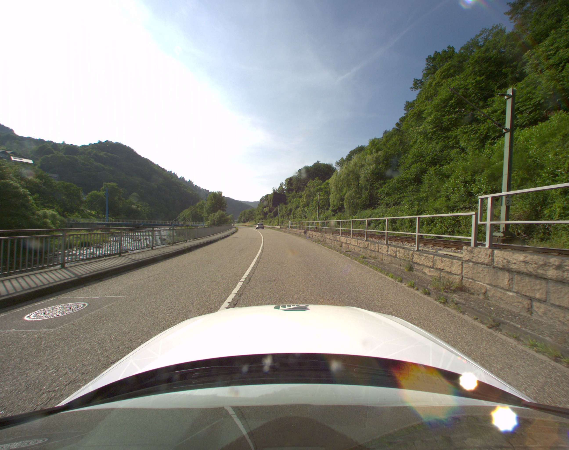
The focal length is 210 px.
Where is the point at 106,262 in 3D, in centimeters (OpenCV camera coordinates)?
(-655, 137, 766)

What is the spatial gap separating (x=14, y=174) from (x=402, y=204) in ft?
216

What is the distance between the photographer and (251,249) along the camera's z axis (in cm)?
1334

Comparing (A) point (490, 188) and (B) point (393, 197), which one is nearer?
(A) point (490, 188)

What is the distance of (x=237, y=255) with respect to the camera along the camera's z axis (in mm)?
10734

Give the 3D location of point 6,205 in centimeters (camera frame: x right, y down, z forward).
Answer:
(-4194, -269, 3167)

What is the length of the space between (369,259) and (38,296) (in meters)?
9.48

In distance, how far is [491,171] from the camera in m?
15.5

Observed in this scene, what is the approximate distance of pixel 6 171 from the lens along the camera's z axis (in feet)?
121

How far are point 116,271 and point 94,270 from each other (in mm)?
537

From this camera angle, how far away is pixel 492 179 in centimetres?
1496

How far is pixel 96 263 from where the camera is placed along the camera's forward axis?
7.50 meters

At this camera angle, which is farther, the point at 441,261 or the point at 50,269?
the point at 50,269

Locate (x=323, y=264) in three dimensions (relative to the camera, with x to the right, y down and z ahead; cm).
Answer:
(132, 150, 795)

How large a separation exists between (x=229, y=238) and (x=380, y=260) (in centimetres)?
1767

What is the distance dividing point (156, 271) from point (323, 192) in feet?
162

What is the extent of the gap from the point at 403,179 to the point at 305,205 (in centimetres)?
4102

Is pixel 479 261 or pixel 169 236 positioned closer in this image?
pixel 479 261

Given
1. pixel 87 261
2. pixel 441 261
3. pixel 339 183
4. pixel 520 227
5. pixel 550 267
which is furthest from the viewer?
pixel 339 183

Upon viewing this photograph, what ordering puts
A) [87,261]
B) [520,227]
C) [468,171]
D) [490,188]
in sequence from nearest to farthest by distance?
[87,261]
[520,227]
[490,188]
[468,171]

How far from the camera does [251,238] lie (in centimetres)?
2366

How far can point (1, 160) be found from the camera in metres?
35.3

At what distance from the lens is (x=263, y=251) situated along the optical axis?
469 inches
